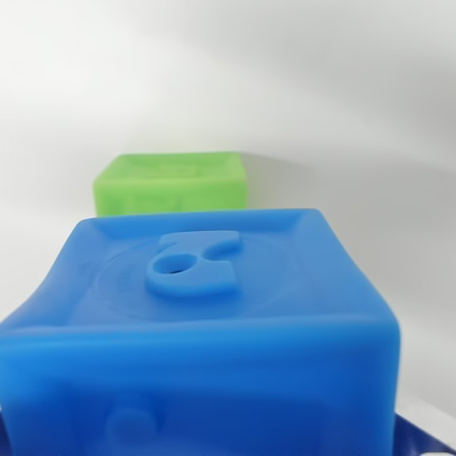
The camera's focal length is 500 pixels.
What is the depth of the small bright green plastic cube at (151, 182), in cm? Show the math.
Actual span: about 5.4 cm
Edges: (93, 186), (245, 178)
Span in the image = sqrt((245 - 93)^2 + (186 - 178)^2) = 152 px
Distance = focal length * actual span / span in the image = 500 * 5.4 / 152 = 17.8 cm
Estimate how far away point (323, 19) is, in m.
0.21
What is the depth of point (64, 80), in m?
0.22
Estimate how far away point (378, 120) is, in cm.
22.0
